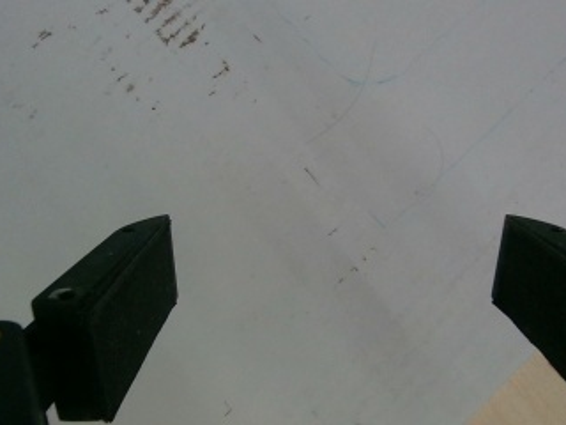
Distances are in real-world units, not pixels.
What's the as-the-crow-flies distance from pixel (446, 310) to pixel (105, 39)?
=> approx. 11.8 in
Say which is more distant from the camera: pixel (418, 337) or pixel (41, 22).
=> pixel (41, 22)
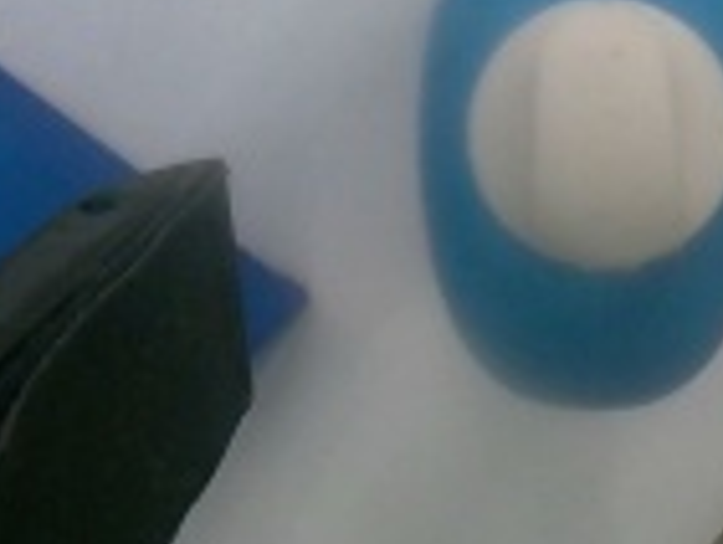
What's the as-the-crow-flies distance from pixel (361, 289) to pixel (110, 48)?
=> approx. 3.9 in
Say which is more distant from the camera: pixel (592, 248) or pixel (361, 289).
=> pixel (361, 289)
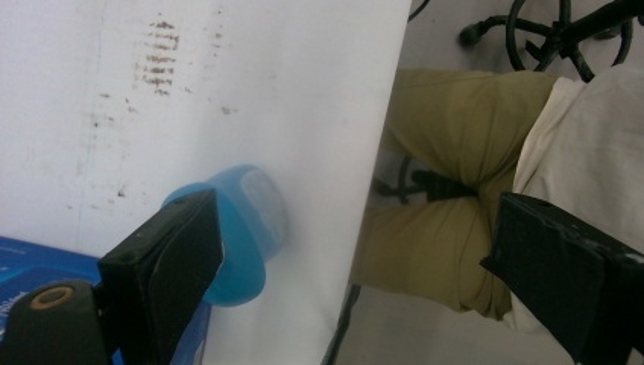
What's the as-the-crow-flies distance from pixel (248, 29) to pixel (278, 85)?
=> approx. 2.5 in
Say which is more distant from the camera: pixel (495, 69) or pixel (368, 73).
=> pixel (495, 69)
